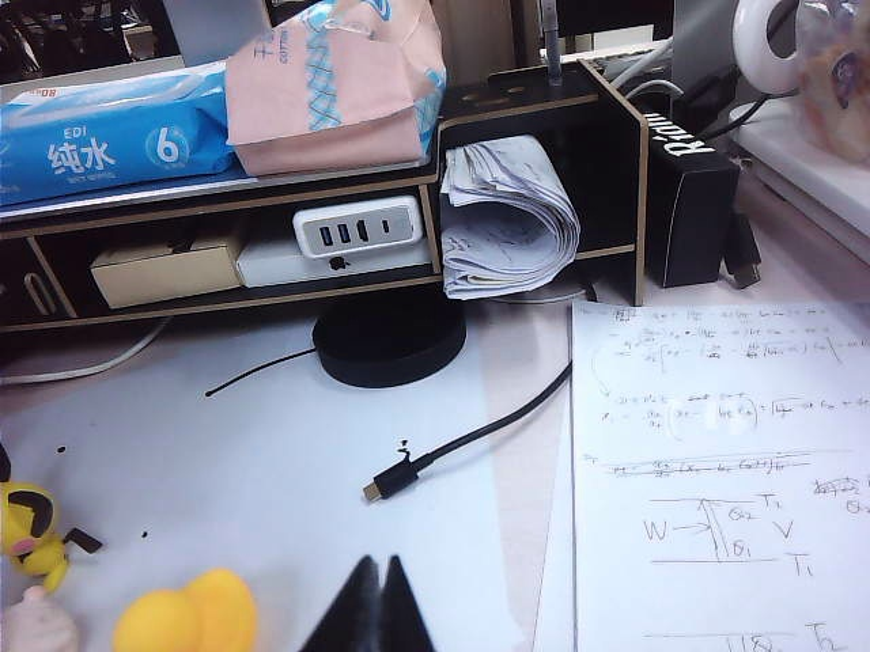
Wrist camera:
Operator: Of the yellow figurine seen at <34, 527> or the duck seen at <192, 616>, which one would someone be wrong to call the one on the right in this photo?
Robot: The yellow figurine.
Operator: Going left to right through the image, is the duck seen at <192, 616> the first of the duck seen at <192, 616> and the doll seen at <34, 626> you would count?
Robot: No.
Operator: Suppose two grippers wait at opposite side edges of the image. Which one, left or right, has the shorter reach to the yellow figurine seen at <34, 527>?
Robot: Left.
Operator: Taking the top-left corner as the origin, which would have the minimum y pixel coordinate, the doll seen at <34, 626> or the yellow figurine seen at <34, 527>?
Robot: The yellow figurine.
